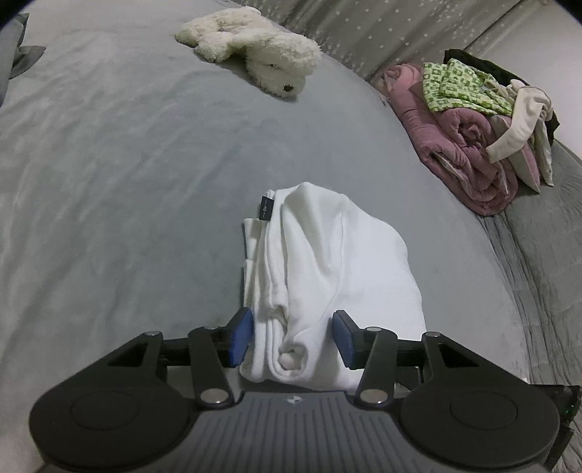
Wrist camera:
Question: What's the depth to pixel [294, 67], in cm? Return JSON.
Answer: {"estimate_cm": 38.0}

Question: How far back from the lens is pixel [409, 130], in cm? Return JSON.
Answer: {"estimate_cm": 93.8}

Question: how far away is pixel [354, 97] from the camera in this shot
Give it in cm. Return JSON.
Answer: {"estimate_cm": 77.6}

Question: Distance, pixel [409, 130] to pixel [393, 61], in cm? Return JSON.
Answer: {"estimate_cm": 161.9}

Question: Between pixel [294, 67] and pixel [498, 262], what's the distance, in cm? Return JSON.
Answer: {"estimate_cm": 95.8}

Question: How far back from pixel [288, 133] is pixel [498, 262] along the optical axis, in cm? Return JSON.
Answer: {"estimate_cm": 44.8}

